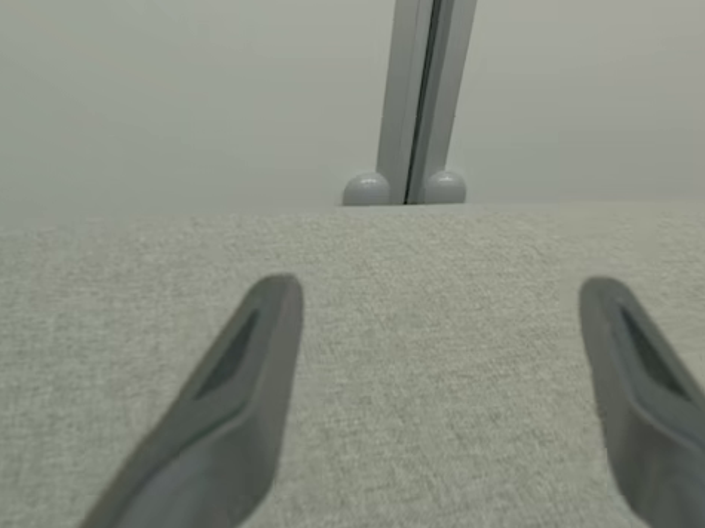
> Estimate the distance from the camera to the surface at (12, 312). Use cm.
23.0 centimetres
> Compute the depth of the surface at (402, 334) in camera coordinates. Use cm.
22.4 centimetres
> How far into the scene is the surface at (610, 58), counting from the camera, in cm?
59.6 centimetres
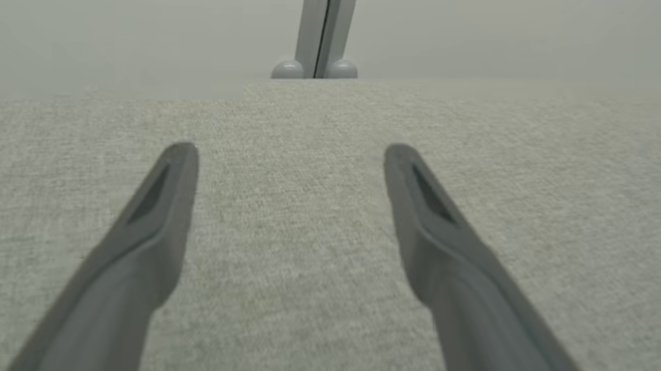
> Estimate the distance from the camera to the surface at (242, 120). Use cm.
21.3 centimetres
> Compute the depth of the surface at (198, 116) in camera coordinates. Use cm.
21.1 centimetres
> How far into the scene is the surface at (269, 115), counting from the camera, in cm?
22.0 centimetres
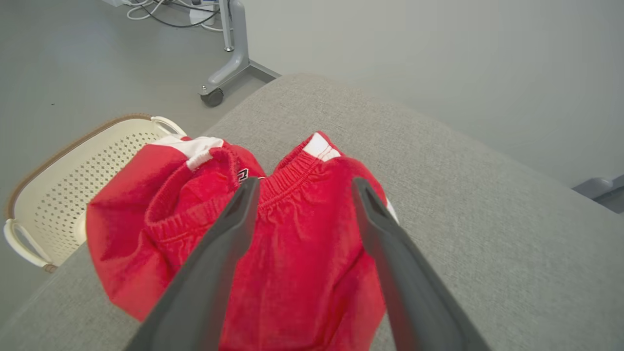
> Estimate the distance from the camera to the surface at (84, 309). Use cm.
16.5 centimetres
> Compute the depth of the cream perforated laundry basket located at (54, 190) in camera coordinates. Use cm.
45.2 centimetres
> How far into the scene is the garment located at (302, 254), counting from the camera, in cm?
14.6 centimetres
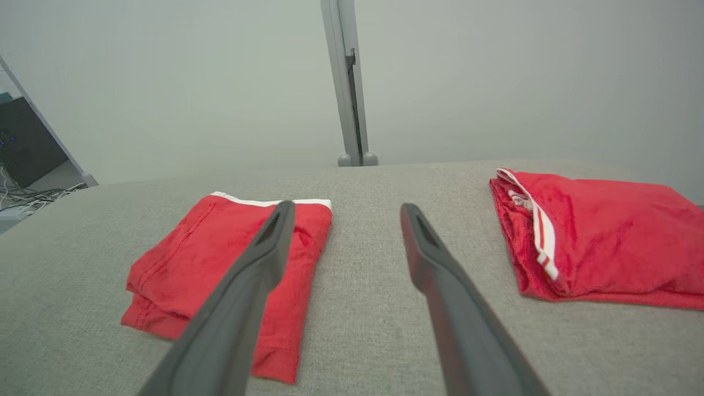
> Estimate the distance from the camera to the grey post located at (350, 82). Use cm.
65.2 centimetres
> Compute the depth of the surface at (280, 149) in camera coordinates. Use cm.
76.3 centimetres
> How far into the scene is the surface at (454, 234), counting from the camera, in cm?
28.5 centimetres
